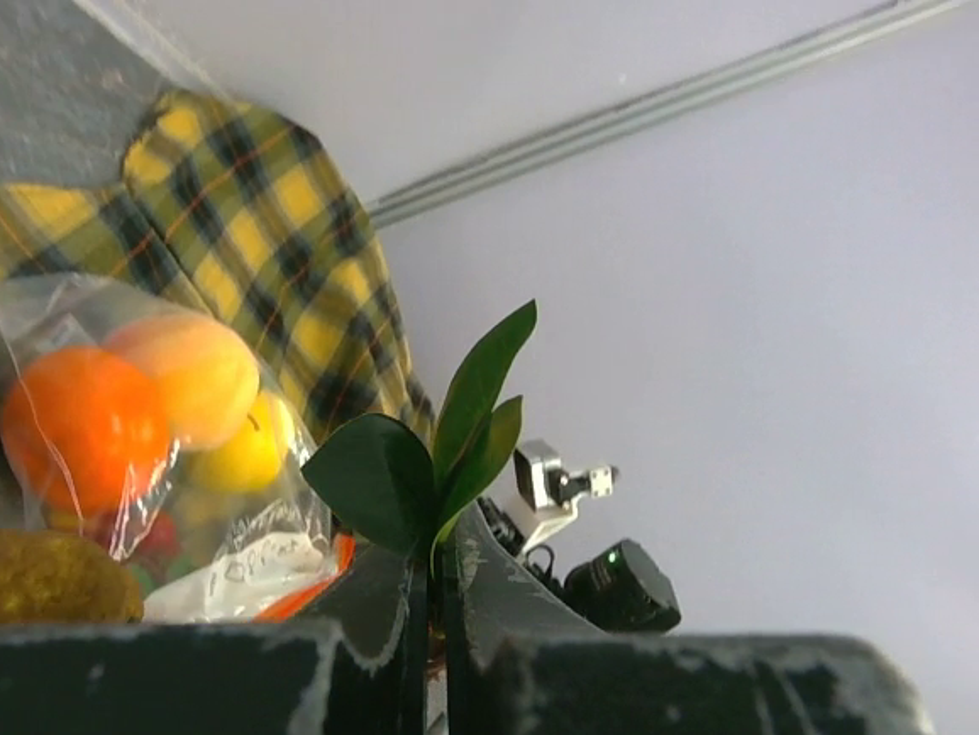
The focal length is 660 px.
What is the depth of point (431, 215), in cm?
102.4
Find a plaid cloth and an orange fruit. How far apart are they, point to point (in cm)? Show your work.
Plaid cloth: at (231, 219), depth ≈ 65.6 cm
Orange fruit: at (85, 424), depth ≈ 31.2 cm
Offset across the image ≈ 19.9 cm
Depth offset = 65.6 − 31.2 = 34.4 cm
Distance = √(offset across the image² + depth offset²) = √(19.9² + 34.4²) = 39.7 cm
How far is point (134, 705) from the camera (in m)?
0.031
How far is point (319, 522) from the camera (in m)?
0.426
